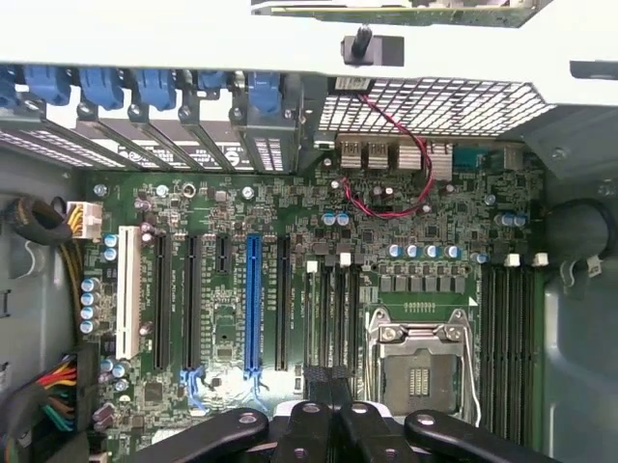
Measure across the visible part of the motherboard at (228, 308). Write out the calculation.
True span: about 27.6 cm
Opposite edges: (85, 317), (486, 293)
Apparent span = sqrt((486 - 85)^2 + (317 - 293)^2) = 402 px
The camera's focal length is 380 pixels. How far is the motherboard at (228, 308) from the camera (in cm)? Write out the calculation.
Depth = focal length * true span / apparent span = 380 * 27.6 / 402 = 26.1 cm
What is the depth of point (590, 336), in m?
0.24
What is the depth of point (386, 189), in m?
0.26
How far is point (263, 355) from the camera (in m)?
0.26
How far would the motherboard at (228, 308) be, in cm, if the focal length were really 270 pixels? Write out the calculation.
Depth = focal length * true span / apparent span = 270 * 27.6 / 402 = 18.5 cm
